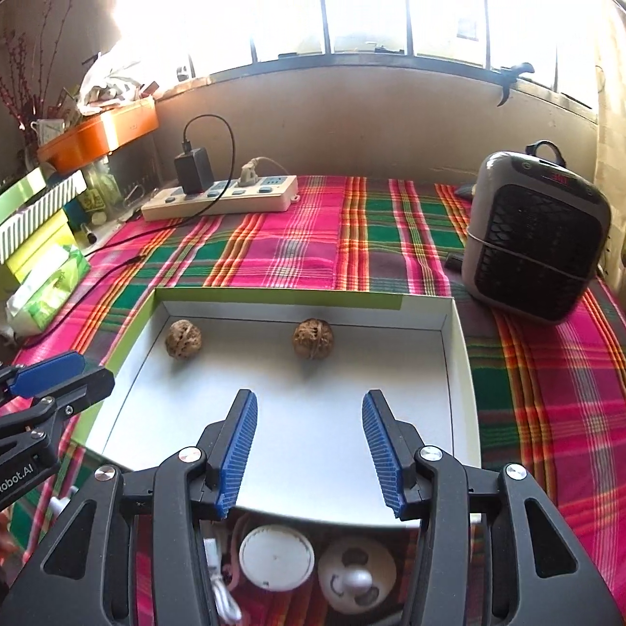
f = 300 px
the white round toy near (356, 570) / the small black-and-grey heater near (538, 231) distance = 0.23 m.
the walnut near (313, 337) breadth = 0.03 m.
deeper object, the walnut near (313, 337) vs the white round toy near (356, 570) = The walnut.
